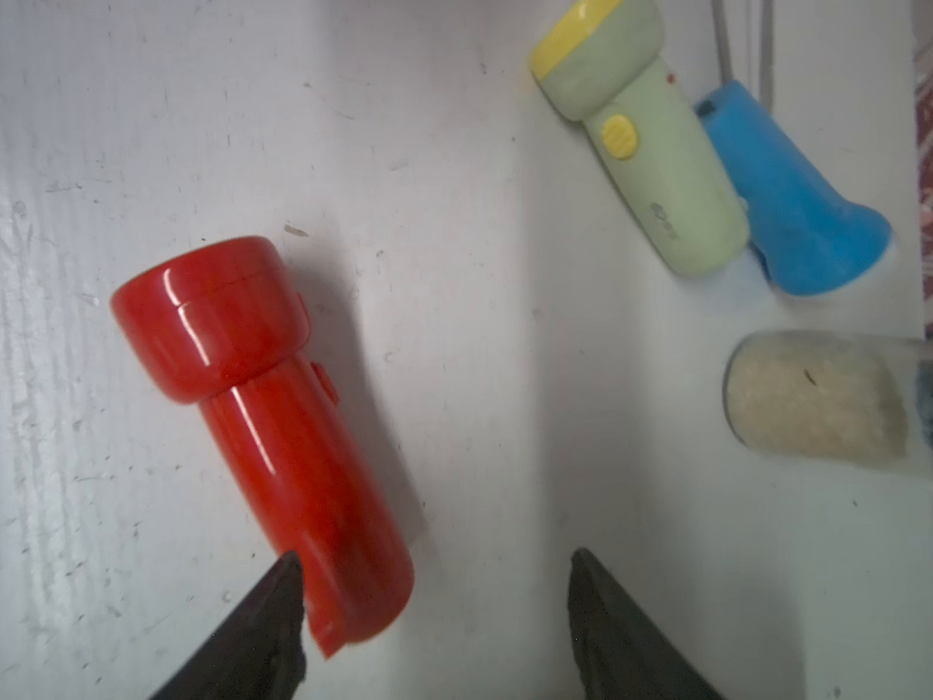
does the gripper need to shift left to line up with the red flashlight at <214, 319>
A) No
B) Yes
B)
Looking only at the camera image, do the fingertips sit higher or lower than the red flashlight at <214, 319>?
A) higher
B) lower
B)
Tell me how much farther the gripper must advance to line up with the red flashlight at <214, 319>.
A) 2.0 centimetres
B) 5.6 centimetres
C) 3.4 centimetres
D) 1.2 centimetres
C)
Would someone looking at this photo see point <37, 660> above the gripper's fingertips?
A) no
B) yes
A)
